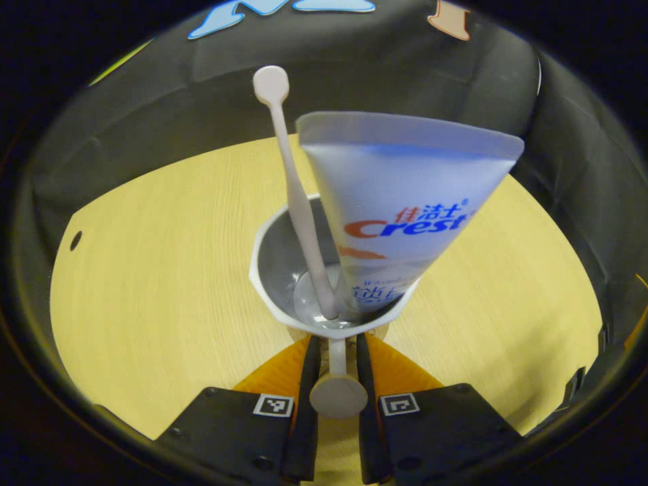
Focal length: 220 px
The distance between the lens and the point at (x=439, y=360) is 15 centimeters.
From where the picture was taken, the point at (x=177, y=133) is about 32 centimeters away.
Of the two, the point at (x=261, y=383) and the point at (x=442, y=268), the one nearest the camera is the point at (x=261, y=383).
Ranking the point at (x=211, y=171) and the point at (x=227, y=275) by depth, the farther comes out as the point at (x=211, y=171).
